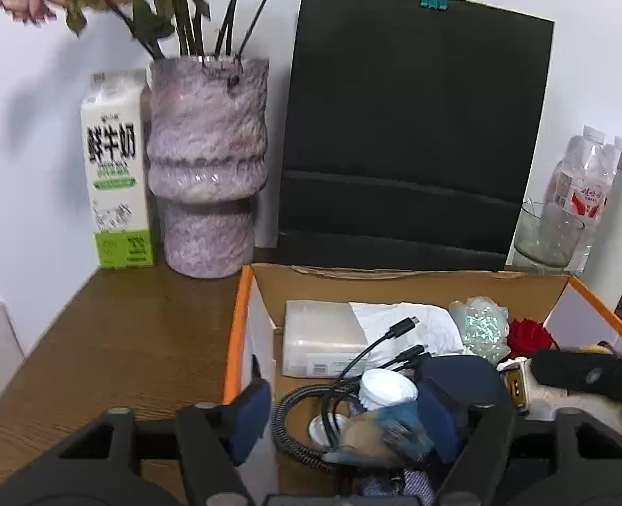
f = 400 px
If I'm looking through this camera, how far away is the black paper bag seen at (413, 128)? Estimated at 362 mm.
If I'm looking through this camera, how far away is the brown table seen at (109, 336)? Estimated at 337 mm.
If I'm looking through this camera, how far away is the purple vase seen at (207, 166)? Estimated at 369 mm.
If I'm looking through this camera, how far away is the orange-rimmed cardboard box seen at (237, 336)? Estimated at 238 mm.
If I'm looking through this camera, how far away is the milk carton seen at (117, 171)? Estimated at 398 mm.
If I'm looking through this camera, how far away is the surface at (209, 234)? Estimated at 414 mm.
